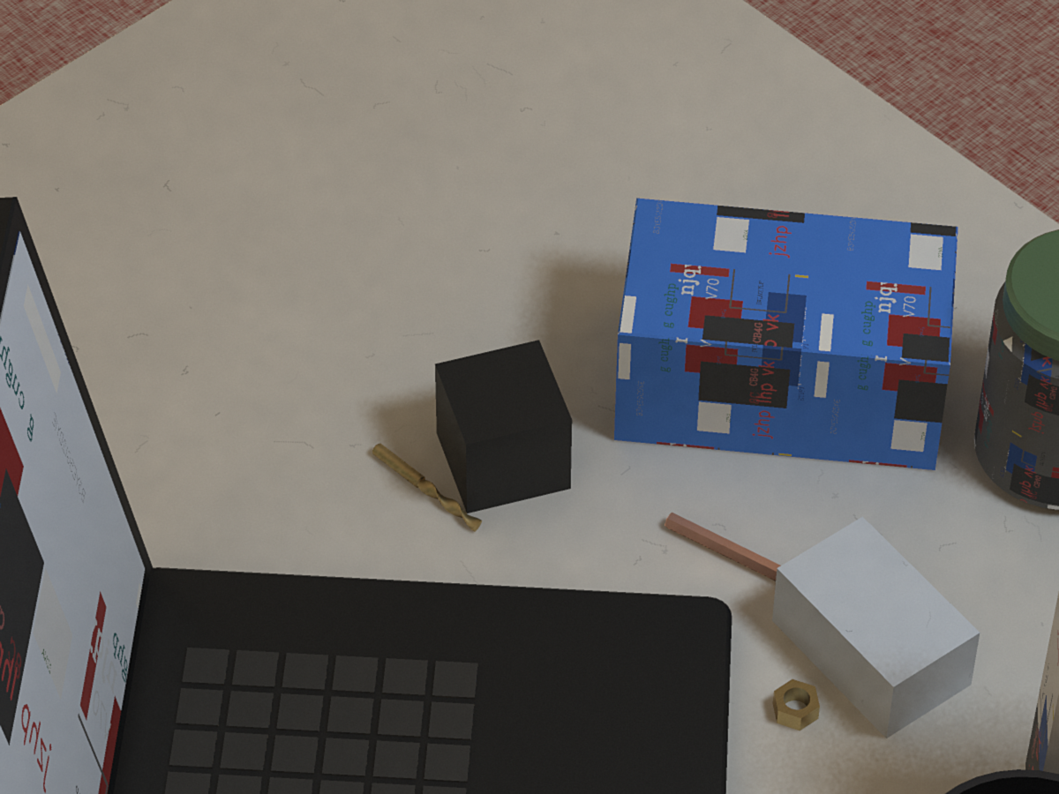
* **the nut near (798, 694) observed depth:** 1.36 meters
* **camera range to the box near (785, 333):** 1.40 meters
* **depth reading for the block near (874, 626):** 1.35 meters
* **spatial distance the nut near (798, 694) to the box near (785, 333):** 0.14 meters
